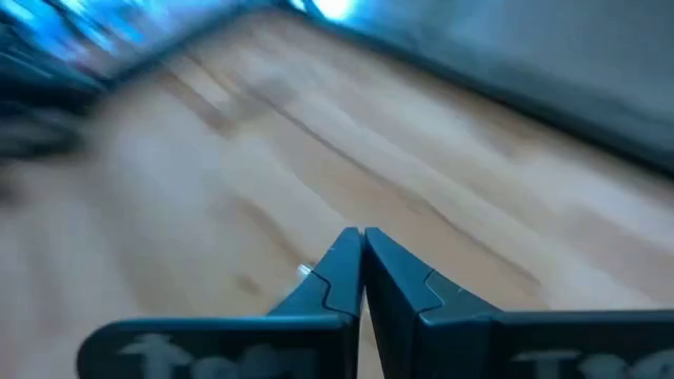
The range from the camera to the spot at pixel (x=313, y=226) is 29.3cm.
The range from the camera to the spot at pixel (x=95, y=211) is 34.9cm.
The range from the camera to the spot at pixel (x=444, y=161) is 30.8cm.
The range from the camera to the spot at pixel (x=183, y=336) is 3.4cm.
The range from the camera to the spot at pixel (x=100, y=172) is 38.5cm.
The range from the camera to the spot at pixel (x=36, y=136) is 41.4cm.
